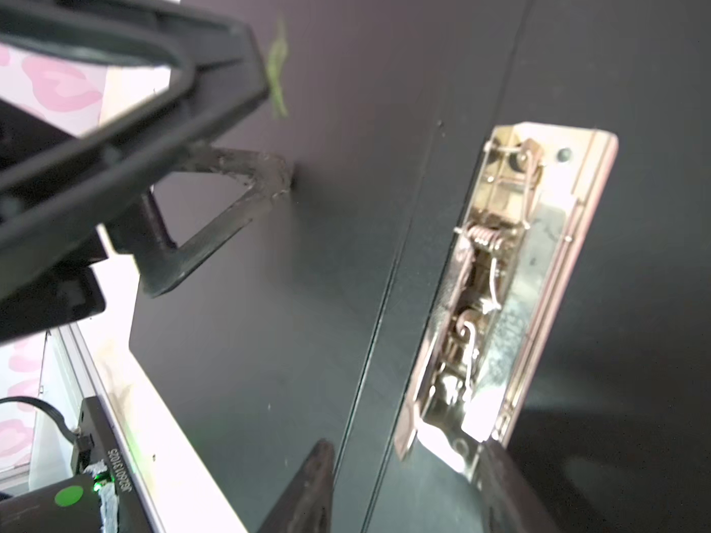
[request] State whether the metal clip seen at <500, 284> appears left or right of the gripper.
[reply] Right.
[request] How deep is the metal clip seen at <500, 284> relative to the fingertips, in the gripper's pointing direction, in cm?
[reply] 2.3 cm.
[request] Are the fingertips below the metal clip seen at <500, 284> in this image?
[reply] Yes.
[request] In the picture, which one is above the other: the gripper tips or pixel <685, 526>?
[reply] The gripper tips.
